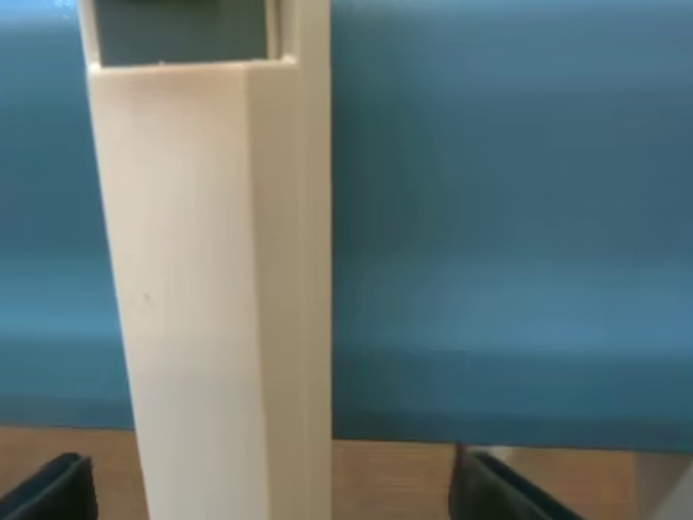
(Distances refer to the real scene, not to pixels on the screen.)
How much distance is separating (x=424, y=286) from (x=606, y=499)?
309mm

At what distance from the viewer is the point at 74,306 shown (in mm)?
95

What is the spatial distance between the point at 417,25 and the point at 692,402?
0.237ft

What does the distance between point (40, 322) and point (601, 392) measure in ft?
0.308

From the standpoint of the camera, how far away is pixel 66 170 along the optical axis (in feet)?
0.284

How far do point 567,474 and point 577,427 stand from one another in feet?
0.938

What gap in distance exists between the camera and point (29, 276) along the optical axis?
0.093 m

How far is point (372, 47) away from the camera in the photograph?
0.080 meters

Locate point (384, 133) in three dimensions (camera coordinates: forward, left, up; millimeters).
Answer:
(85, -5, 18)

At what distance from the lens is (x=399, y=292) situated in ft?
0.310

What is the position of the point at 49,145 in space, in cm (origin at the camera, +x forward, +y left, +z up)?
(8.5, 4.6, 1.8)

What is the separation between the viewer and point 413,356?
0.098 m

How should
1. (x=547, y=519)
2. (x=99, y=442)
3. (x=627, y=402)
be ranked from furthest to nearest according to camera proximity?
(x=99, y=442) → (x=627, y=402) → (x=547, y=519)

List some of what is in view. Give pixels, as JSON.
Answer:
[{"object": "pipette", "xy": [197, 311]}]

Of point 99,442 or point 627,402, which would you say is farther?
point 99,442

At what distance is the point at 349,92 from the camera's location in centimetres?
8.2

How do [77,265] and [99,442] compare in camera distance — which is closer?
[77,265]

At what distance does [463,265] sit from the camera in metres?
0.093
